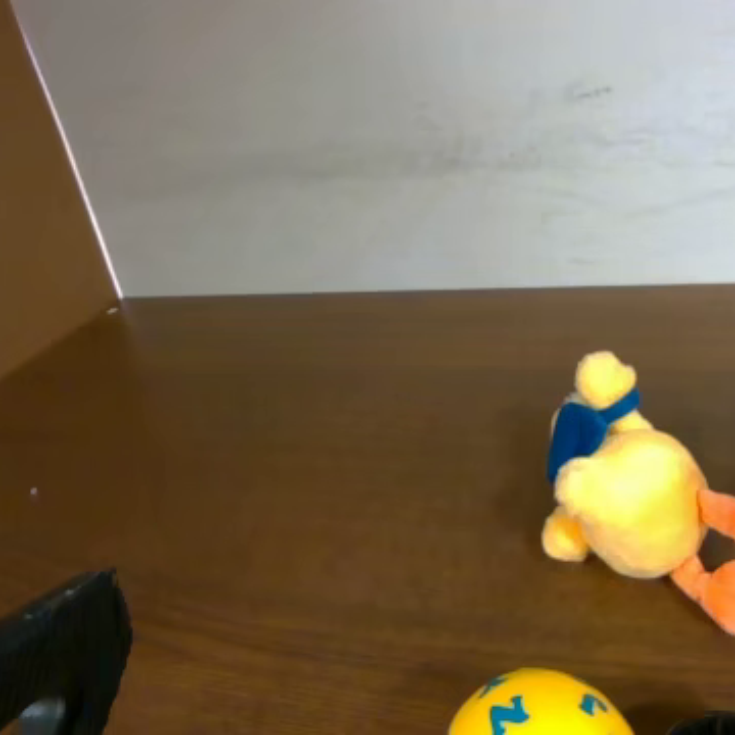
(1) Lateral offset, tool tip to the ball at 535,703, in inches? No need to be exact. Answer in JSON. Count right as positive.
Solution: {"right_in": 1}
(2) how far forward along the gripper's pointing direction is the plush duck at 635,513 relative to the finger tips
Report lengths in inches. No need to be exact. Answer in JSON.
Solution: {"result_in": 6}
(3) For the tool to point directly at the ball at 535,703, does it move up or down in the camera picture? Answer in JSON.
Solution: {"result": "down"}
